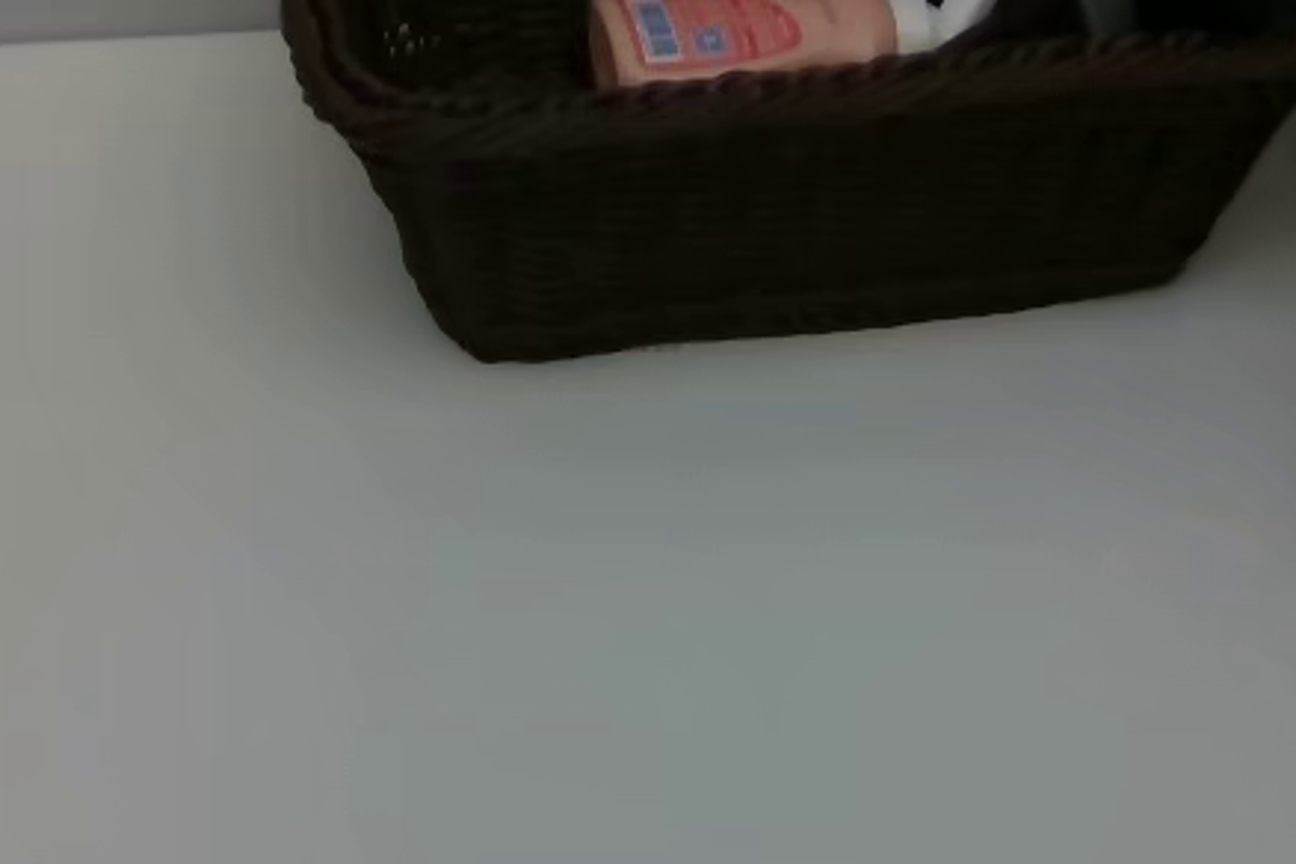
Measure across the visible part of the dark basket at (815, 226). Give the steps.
Actual span ≈ 25.3 cm
Edges: (368, 168), (1250, 168)
Apparent span = 1250 - 368 = 882 px
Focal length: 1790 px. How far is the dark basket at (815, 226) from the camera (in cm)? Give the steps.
Depth = focal length × actual span / apparent span = 1790 × 25.3 / 882 = 51.3 cm
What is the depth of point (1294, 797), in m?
0.457
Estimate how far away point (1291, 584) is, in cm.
50.3
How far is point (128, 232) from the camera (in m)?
0.573
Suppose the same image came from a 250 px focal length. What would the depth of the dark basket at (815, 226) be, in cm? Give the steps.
Depth = focal length × actual span / apparent span = 250 × 25.3 / 882 = 7.2 cm
